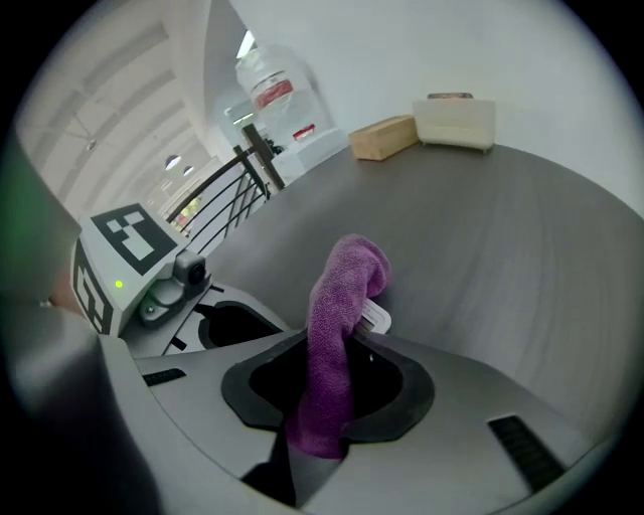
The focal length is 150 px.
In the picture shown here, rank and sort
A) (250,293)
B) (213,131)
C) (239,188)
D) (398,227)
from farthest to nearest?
(213,131), (239,188), (250,293), (398,227)

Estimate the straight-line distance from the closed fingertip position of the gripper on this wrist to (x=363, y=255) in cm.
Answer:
6.5

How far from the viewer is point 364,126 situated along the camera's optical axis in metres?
0.518

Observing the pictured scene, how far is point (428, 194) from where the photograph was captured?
21.3 centimetres

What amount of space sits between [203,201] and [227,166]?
0.859 meters

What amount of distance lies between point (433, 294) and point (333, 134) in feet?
2.416

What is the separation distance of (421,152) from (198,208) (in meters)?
2.902

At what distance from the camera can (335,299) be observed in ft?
0.327

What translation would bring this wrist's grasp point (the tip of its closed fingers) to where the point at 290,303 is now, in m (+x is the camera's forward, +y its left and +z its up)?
(0.084, 0.039, -0.010)

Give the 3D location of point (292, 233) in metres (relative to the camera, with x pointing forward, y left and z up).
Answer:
(0.296, 0.067, 0.043)

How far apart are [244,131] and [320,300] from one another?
231.4cm

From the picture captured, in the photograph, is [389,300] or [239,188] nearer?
[389,300]

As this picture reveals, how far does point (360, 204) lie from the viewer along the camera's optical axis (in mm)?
266

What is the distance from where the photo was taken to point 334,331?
0.087 metres

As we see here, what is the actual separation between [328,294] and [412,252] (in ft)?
0.394

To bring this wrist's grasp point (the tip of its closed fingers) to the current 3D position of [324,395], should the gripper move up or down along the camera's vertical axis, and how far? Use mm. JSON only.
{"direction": "down", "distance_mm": 37}

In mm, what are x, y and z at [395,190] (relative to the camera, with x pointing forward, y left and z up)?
(252, -129, 119)

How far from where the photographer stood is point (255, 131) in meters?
1.501

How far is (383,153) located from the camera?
0.349 meters

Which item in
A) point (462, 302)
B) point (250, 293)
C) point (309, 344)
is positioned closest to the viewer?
point (309, 344)

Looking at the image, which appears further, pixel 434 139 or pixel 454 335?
pixel 434 139

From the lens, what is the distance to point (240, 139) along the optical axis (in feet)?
10.458

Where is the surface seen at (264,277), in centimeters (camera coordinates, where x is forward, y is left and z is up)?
(24.8, 10.6, -3.7)

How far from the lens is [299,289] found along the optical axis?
0.654 feet

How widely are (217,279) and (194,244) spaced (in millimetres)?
2666

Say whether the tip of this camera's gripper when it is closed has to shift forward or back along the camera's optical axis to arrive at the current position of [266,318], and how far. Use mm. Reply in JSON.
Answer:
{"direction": "forward", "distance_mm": 32}

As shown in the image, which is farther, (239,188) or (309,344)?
(239,188)
